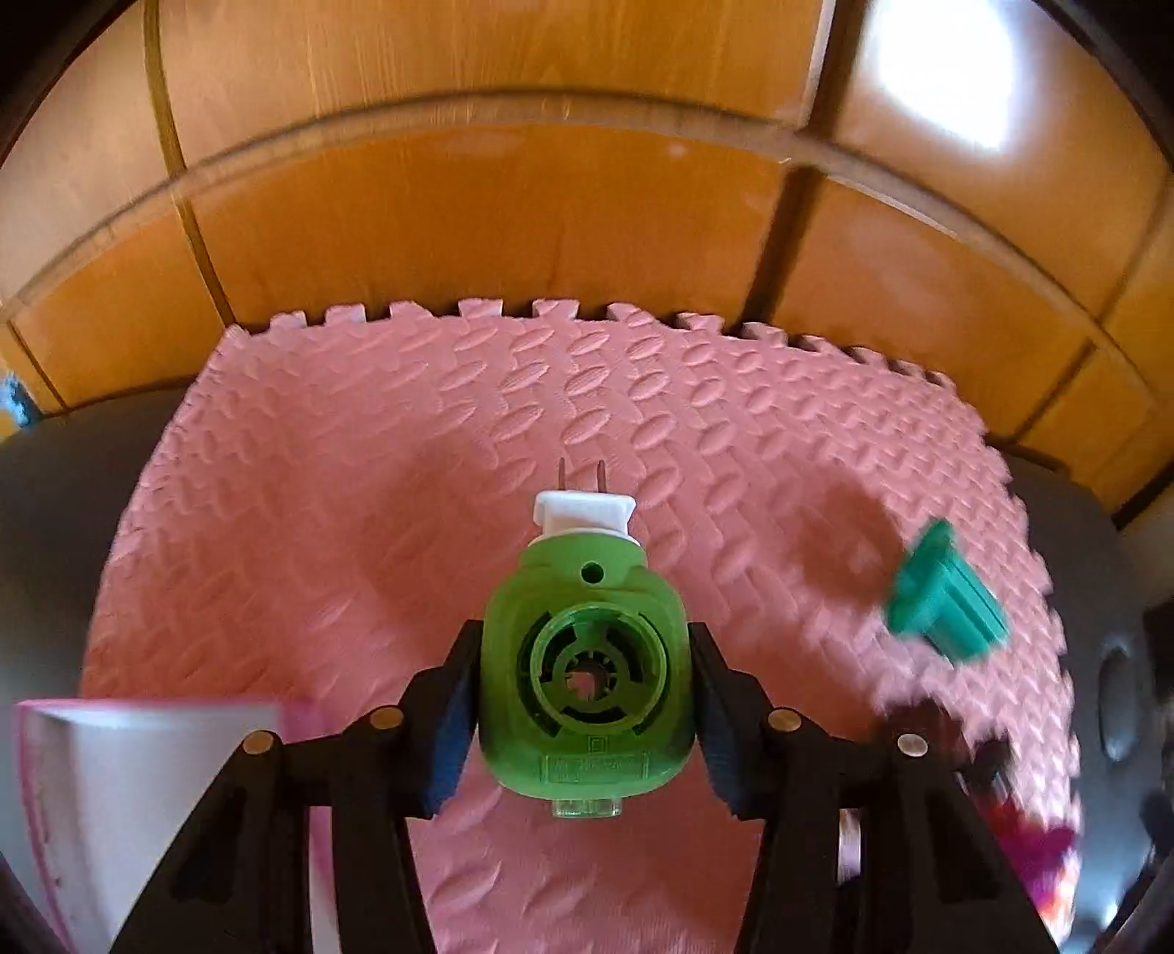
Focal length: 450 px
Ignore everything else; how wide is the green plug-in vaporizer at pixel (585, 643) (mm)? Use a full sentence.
The true width of the green plug-in vaporizer at pixel (585, 643) is 47 millimeters.
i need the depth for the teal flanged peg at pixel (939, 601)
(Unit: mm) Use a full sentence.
The estimated depth of the teal flanged peg at pixel (939, 601) from the camera is 143 millimeters.
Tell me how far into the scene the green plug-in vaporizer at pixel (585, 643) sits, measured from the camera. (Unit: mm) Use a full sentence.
Seen from the camera, the green plug-in vaporizer at pixel (585, 643) lies at a depth of 97 millimeters.
